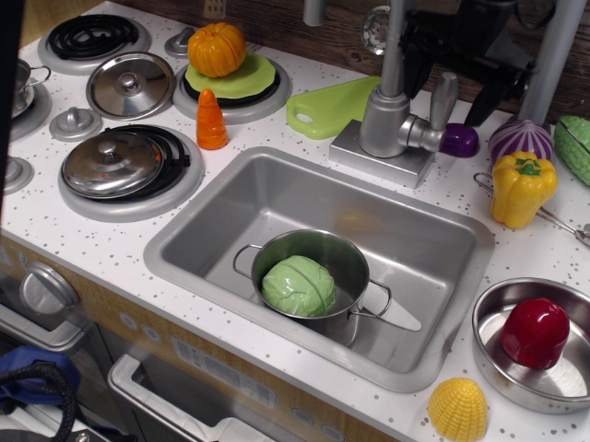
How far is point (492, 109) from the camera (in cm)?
42.2
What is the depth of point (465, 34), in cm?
39.2
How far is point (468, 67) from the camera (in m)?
0.418
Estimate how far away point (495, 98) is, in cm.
41.3
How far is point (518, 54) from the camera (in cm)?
40.1
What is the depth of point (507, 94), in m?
0.416
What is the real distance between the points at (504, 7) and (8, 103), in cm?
31.8
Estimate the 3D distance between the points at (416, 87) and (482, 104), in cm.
5.9
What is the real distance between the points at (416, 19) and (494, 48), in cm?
6.0
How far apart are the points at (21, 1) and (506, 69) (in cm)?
35.7
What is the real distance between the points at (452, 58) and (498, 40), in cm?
3.4
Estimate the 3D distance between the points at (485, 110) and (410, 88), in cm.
6.3
